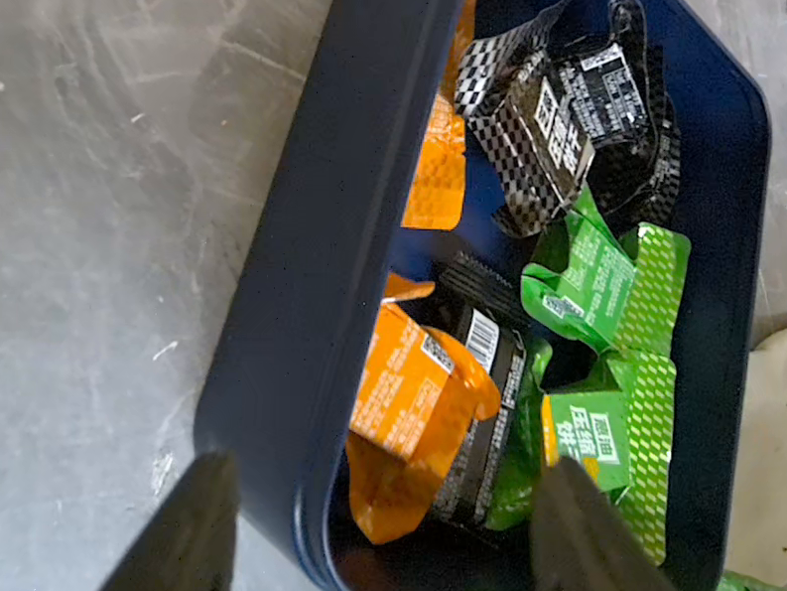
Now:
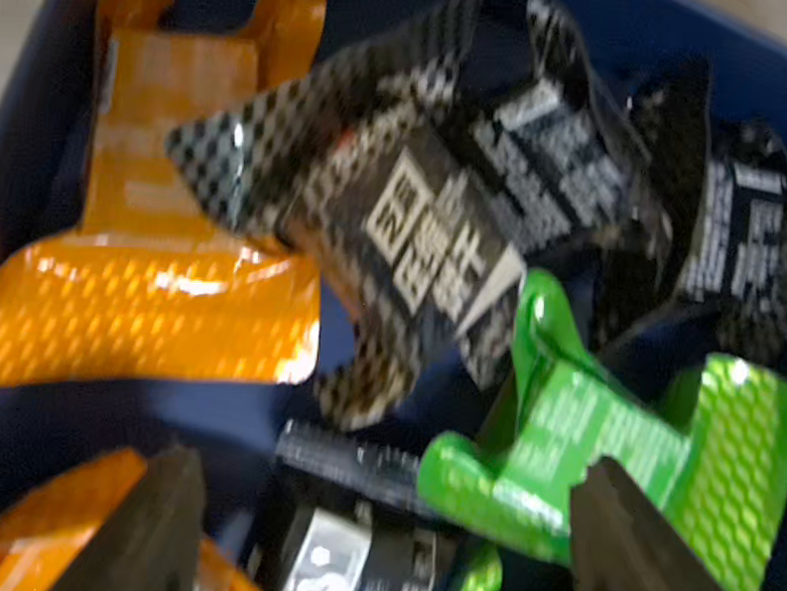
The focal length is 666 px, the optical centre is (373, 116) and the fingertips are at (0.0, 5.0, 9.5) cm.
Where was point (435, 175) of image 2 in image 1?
[557, 92]
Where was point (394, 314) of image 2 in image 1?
[549, 170]
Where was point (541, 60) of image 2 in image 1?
[613, 32]
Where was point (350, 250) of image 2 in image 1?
[530, 129]
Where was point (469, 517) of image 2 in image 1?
[537, 316]
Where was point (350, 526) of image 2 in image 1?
[489, 318]
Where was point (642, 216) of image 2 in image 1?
[645, 128]
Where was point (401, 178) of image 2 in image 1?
[545, 92]
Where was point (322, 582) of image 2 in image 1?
[480, 349]
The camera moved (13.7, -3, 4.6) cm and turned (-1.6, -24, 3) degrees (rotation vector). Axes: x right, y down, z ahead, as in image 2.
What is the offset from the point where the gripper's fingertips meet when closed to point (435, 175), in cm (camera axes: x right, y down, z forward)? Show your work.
Match in image 1: (557, 92)
Lens distortion: small
Corrected for the turn = (557, 92) rotated by (1.6, 24, -3) degrees = (919, 44)
Disparity in x = 919 - 435 = 484 px
Pixels from centre = 919 - 373 = 546 px
Depth = (focal length * move right - pixels from centre * move ahead) / disparity = (666 * 13.7 - 546 * 4.6) / 484 = (9124.2 - 2511.6) / 484 = 6612.6 / 484 = 13.7 cm
Right of the camera = (x - centre x) * depth / focal length = (435 - 373) * 13.7 / 666 = 1.3 cm
Down from the camera = (y - centre y) * depth / focal length = (175 - 116) * 13.7 / 666 = 1.2 cm
From the fingertips = (right, down, depth) - fingertips = (1.3, 1.2, 13.7) - (0.0, 5.0, 9.5) = (1.3, -3.8, 4.2) cm
Between the fingers? no
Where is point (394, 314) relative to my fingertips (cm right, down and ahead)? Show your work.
Match in image 1: (549, 170)
Lens distortion: small
Corrected for the turn = (549, 170) rotated by (1.6, 24, -3) degrees = (911, 142)
Disparity in x = 911 - 394 = 517 px
Pixels from centre = 911 - 373 = 538 px
Depth = (focal length * move right - pixels from centre * move ahead) / disparity = (666 * 13.7 - 538 * 4.6) / 517 = (9124.2 - 2474.8) / 517 = 6649.4 / 517 = 12.9 cm
Right of the camera ≈ 0.4 cm
Down from the camera ≈ 3.6 cm
From the fingertips = (right, down, depth) - fingertips = (0.4, 3.6, 12.9) - (0.0, 5.0, 9.5) = (0.4, -1.4, 3.4) cm
Between the fingers? no
